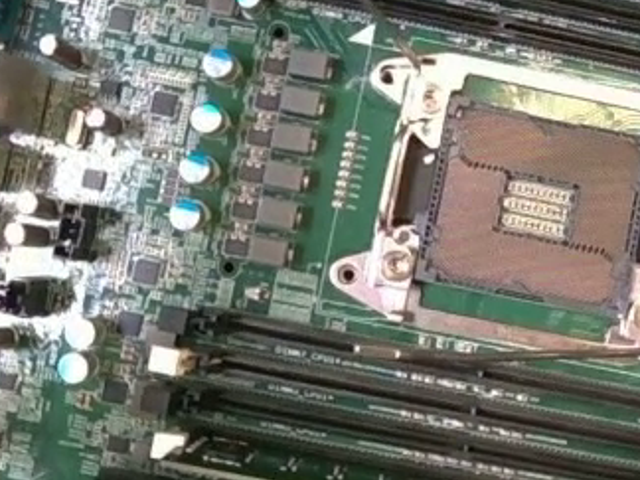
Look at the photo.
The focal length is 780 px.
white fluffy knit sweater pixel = White fluffy knit sweater not found
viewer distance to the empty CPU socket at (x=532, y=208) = 21.1 cm
